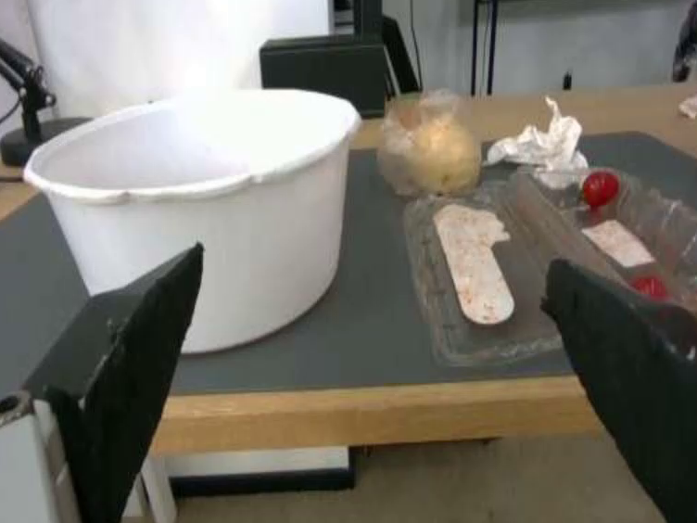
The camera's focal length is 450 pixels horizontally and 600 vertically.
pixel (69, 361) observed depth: 0.080 metres
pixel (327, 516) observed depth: 1.142 metres
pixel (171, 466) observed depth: 1.192 metres
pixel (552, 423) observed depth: 0.254 metres
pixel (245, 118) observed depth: 0.410 metres
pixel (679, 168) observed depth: 0.485 metres
